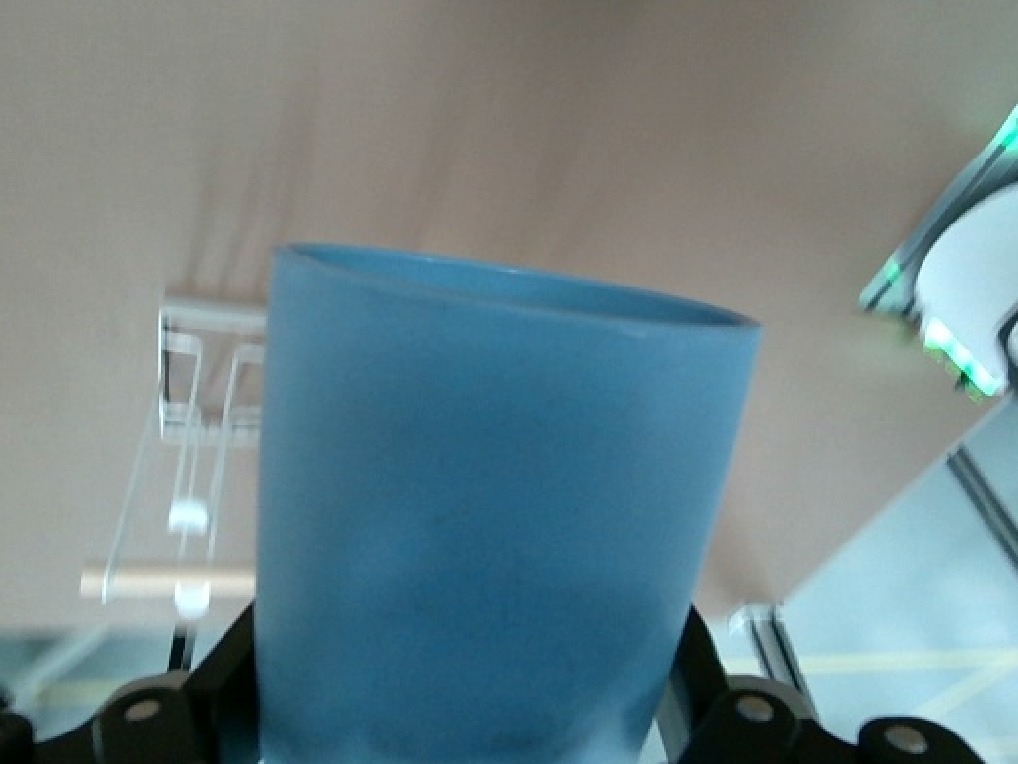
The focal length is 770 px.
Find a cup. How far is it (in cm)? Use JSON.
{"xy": [497, 514], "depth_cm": 9.3}
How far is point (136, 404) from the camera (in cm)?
57.8
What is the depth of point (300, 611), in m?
0.105
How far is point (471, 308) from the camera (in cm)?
8.6
